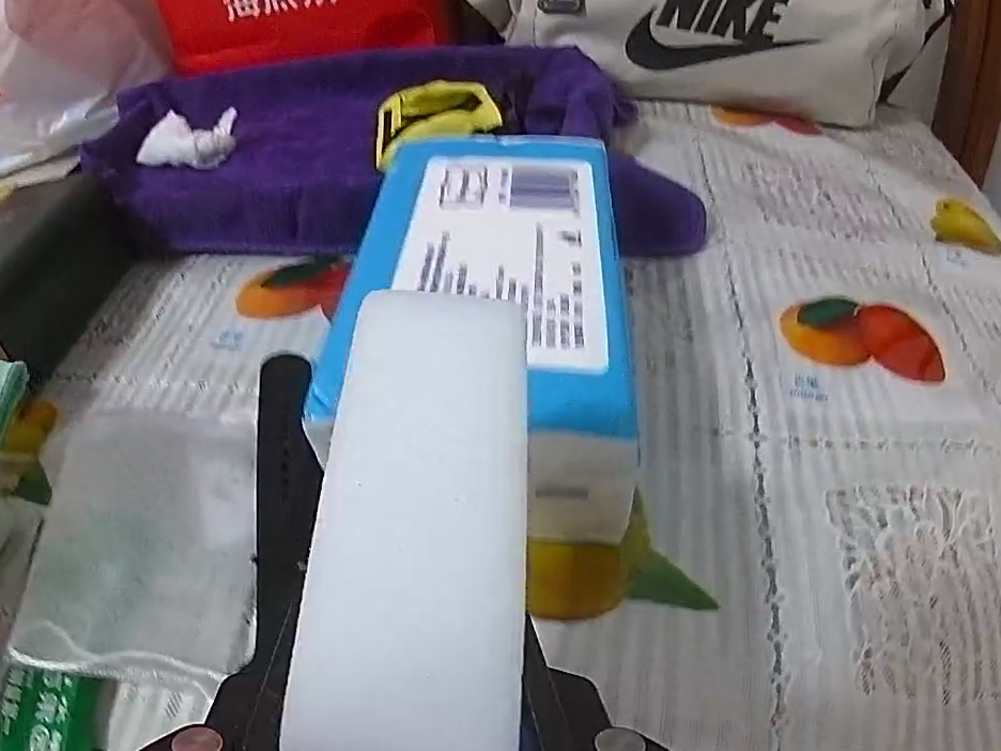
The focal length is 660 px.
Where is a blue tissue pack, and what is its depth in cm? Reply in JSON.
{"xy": [510, 218], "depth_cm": 21.1}
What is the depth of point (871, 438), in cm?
20.3
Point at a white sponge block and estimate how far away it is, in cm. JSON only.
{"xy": [403, 683], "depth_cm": 7.8}
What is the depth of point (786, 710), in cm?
15.2
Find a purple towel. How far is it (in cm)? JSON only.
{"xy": [296, 185], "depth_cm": 29.3}
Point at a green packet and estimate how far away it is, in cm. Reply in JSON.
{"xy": [41, 721], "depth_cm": 17.4}
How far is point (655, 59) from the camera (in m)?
0.368
